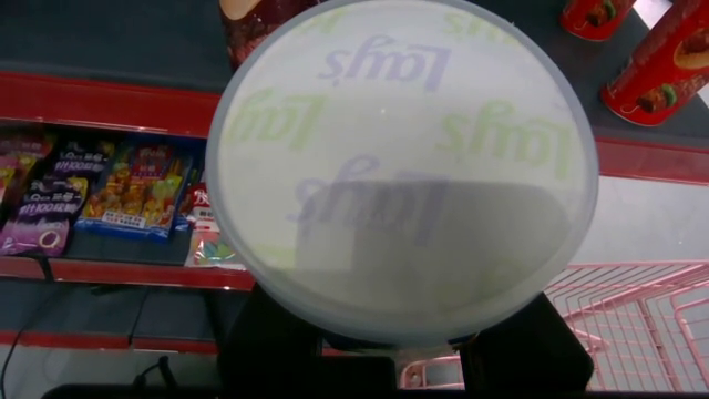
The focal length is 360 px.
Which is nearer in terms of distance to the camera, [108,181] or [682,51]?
[682,51]

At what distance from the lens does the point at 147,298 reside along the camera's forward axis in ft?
3.305

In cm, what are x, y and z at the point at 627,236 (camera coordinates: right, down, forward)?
(111.0, 13.1, 147.5)

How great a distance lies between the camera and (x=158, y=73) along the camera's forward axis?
31.9 cm

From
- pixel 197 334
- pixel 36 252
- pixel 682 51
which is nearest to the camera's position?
pixel 682 51

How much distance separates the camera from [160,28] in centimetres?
35.7

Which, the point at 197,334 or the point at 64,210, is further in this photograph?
the point at 197,334

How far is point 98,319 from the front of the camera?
97.0 cm

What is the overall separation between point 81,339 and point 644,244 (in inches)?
77.45

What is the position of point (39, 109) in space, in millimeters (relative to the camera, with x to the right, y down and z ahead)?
(-277, -84, 318)

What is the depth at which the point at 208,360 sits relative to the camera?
1.016m

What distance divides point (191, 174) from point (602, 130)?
685mm

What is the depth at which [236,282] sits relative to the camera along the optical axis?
682 millimetres

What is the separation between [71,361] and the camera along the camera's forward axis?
3.205ft

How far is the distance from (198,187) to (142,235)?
0.131 metres

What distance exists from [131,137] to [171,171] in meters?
0.125

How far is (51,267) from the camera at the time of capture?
0.655m
